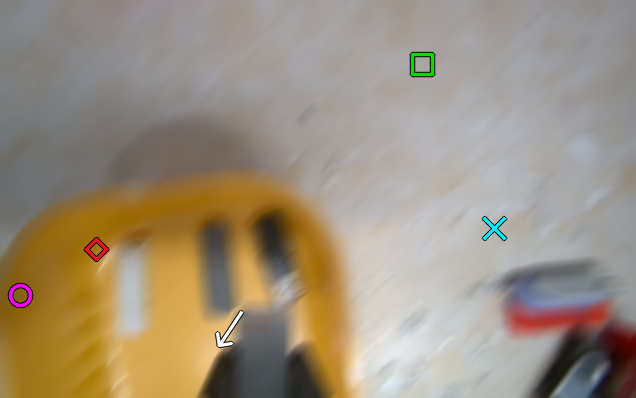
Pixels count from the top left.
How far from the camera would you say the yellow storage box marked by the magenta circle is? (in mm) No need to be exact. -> About 127 mm
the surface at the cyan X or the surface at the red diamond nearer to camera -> The surface at the red diamond
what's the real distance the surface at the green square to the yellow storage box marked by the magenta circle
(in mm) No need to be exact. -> About 270 mm
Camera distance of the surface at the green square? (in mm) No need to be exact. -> About 207 mm
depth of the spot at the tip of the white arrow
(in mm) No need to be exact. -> About 186 mm
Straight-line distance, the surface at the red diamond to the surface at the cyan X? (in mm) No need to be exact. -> About 266 mm
